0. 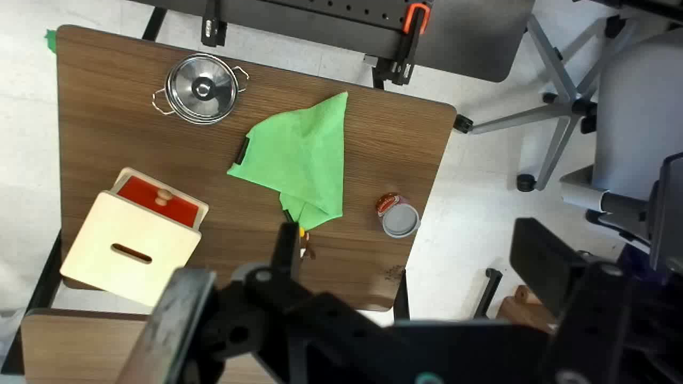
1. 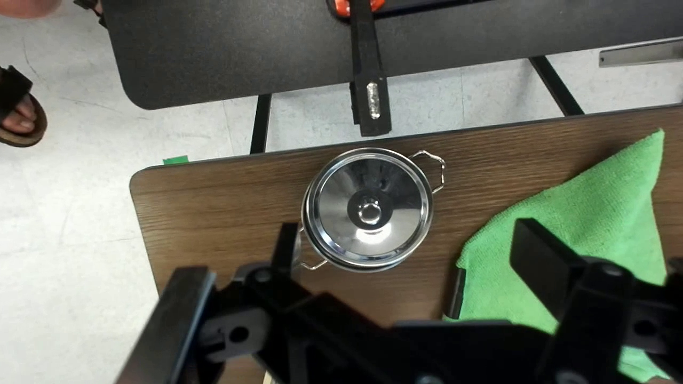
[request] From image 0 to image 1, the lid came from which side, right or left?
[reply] Left.
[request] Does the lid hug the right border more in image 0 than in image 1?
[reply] No.
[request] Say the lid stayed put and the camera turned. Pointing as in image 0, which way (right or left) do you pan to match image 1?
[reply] Left.
